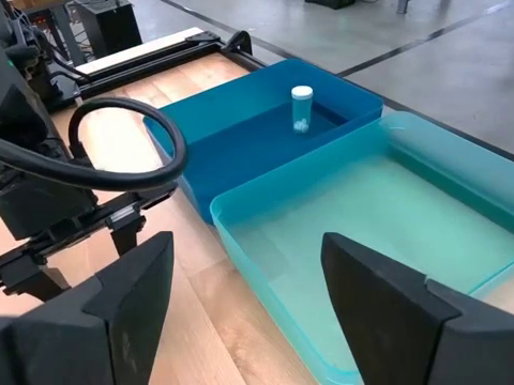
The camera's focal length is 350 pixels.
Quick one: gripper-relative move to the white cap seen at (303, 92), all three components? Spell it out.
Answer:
eleven centimetres to the right, then two centimetres up, then thirty-eight centimetres forward
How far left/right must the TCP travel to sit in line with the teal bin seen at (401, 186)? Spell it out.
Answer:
twenty centimetres to the right
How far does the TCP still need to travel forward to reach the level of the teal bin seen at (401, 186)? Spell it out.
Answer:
twenty-seven centimetres
